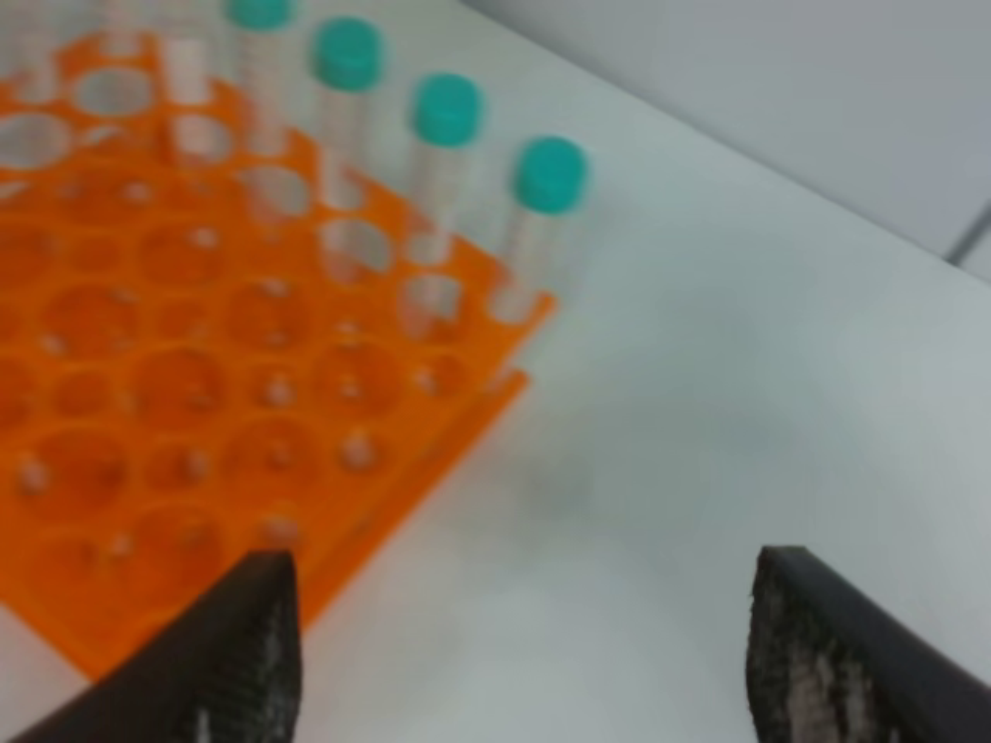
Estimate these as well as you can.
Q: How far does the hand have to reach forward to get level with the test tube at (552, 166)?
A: 17.0 cm
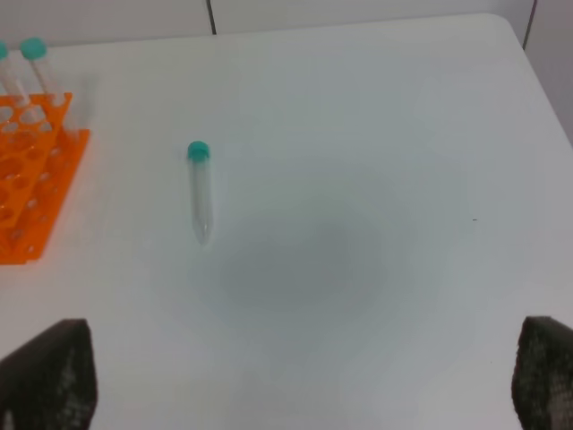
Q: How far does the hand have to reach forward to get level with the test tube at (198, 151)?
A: 42.2 cm
